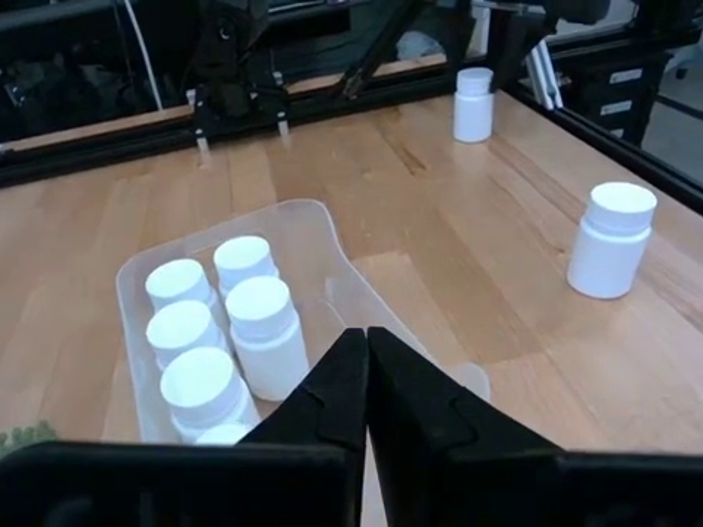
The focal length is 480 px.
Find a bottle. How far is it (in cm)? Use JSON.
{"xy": [615, 229], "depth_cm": 29.0}
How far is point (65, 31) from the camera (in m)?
0.850
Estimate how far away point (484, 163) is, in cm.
49.0
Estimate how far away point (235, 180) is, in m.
0.539
